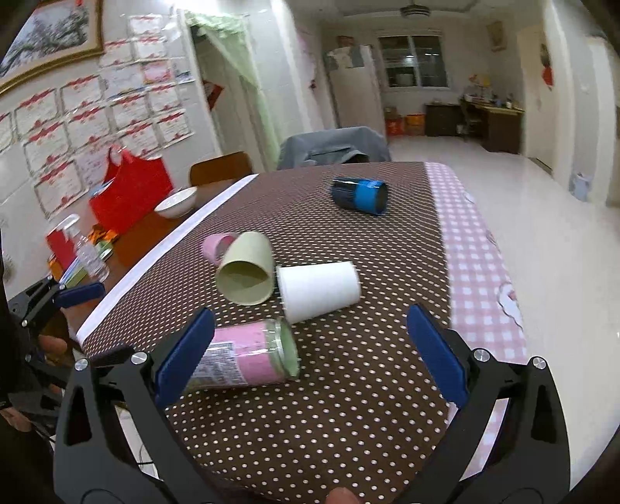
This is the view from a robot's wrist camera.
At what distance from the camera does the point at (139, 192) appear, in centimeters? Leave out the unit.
86.5
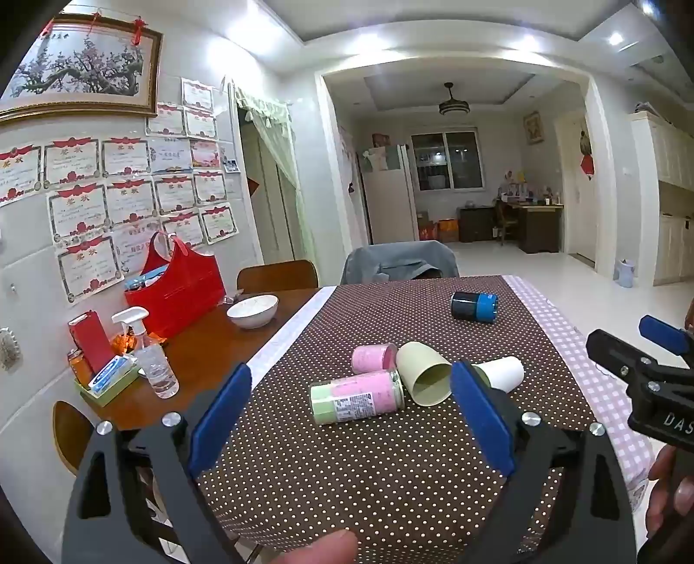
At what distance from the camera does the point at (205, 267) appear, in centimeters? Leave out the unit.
99.1
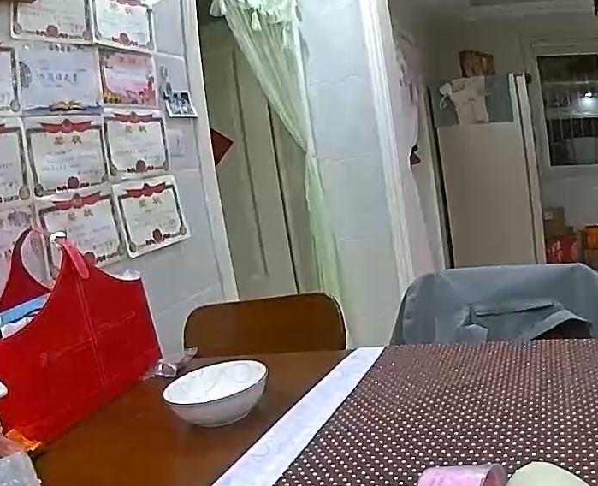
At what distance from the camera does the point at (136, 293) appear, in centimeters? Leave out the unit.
111.6
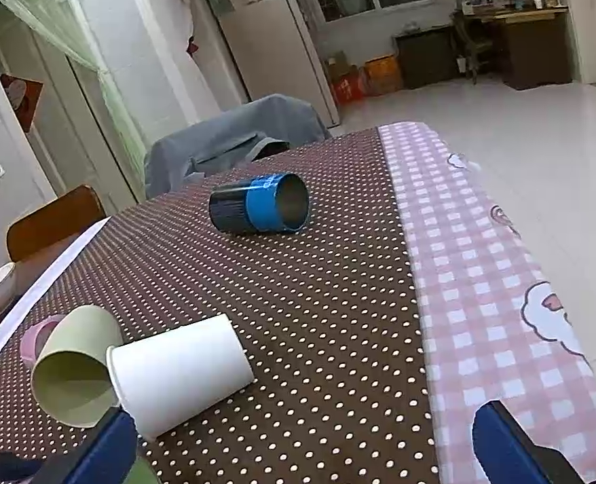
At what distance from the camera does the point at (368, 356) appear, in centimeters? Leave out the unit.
26.7
